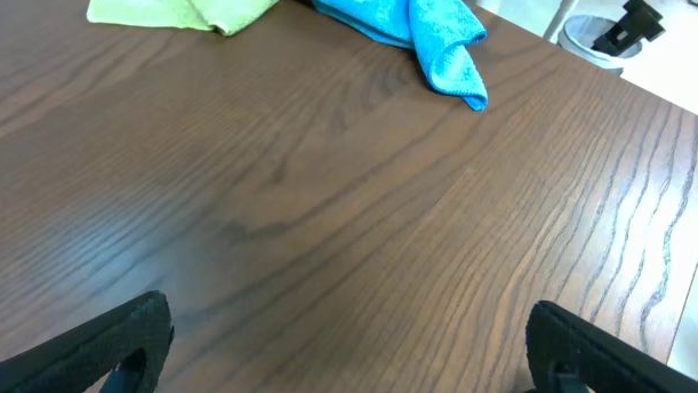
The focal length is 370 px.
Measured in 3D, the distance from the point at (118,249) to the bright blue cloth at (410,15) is 13 in.
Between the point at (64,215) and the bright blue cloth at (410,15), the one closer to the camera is the point at (64,215).
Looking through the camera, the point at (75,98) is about 12 in away.
